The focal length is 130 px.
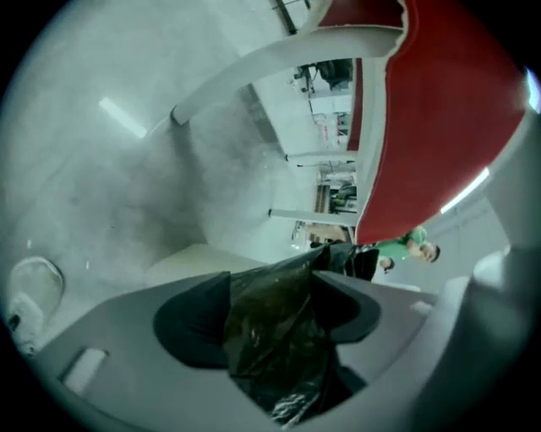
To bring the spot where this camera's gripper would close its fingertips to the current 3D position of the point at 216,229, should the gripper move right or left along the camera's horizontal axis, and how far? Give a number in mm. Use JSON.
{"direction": "left", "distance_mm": 245}

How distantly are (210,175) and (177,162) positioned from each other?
142mm

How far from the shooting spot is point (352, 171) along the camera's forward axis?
289.1 centimetres

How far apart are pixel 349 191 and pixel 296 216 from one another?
270.7 centimetres

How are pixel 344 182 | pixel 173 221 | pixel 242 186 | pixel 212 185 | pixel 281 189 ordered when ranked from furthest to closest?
pixel 344 182, pixel 281 189, pixel 242 186, pixel 212 185, pixel 173 221

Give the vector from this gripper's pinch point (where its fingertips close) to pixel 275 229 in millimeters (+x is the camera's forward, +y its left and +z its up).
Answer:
(882, -13, -83)

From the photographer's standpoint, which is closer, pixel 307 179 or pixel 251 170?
pixel 251 170

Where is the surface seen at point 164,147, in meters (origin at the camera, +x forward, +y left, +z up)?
(0.297, 0.333, 0.200)

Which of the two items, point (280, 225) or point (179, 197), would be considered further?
point (280, 225)

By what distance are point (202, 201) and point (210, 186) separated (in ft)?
0.226

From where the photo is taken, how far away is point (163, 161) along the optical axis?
30.4 centimetres

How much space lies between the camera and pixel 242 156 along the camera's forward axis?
60.8 cm

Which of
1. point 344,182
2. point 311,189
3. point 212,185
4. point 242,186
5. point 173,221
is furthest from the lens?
point 344,182

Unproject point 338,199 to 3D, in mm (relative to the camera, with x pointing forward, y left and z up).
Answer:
(4621, -2570, 477)

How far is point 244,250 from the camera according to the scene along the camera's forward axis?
0.681 meters

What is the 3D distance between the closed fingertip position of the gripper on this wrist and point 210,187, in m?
0.468

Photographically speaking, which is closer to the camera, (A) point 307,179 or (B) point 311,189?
(A) point 307,179

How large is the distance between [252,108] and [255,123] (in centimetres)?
9.5

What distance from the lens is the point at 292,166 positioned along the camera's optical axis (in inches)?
48.69

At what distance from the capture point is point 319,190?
3339 mm

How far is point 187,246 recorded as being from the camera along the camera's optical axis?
15.60 inches

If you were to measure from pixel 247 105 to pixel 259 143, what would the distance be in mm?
233

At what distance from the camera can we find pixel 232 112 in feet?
1.676

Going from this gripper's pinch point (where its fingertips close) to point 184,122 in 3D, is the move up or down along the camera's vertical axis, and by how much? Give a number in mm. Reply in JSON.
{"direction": "up", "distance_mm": 363}

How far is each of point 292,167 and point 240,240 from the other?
3.111 feet

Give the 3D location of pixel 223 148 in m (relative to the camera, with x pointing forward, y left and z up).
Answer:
(0.503, 0.214, 0.280)

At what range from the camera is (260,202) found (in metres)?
0.792
